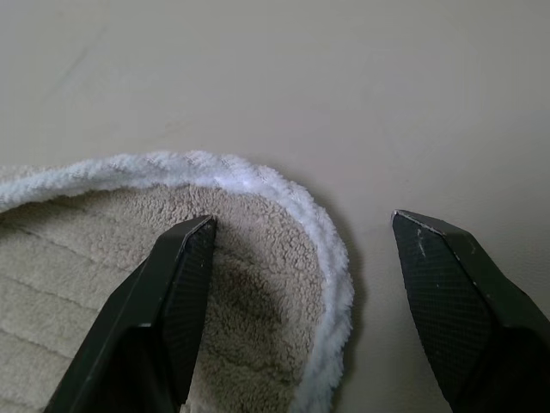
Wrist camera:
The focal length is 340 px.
So how far away from us is pixel (248, 357) in this picture (cm)? Use a full sentence.
Answer:
Pixel (248, 357) lies at roughly 8.5cm from the camera.
So how far away from us is pixel (155, 101) in this picture (cm)? Use a full sentence.
Answer:
Pixel (155, 101) lies at roughly 11.9cm from the camera.
So how far away from us is pixel (241, 396) in this picture (cm)? Use a full sentence.
Answer:
Pixel (241, 396) lies at roughly 8.1cm from the camera.
So how far away from us is pixel (58, 354) in this picture (cm)? Use a full sentence.
Answer:
Pixel (58, 354) lies at roughly 8.6cm from the camera.
So how far away from us is pixel (507, 296) in this picture (cm)? Use a full sentence.
Answer:
Pixel (507, 296) lies at roughly 6.1cm from the camera.
So how far away from us is pixel (315, 182) in this picture (cm)? Use a full sentence.
Answer:
Pixel (315, 182) lies at roughly 10.2cm from the camera.
Has pixel (400, 208) got more than 20cm of space between it and the camera?
Answer:
No.
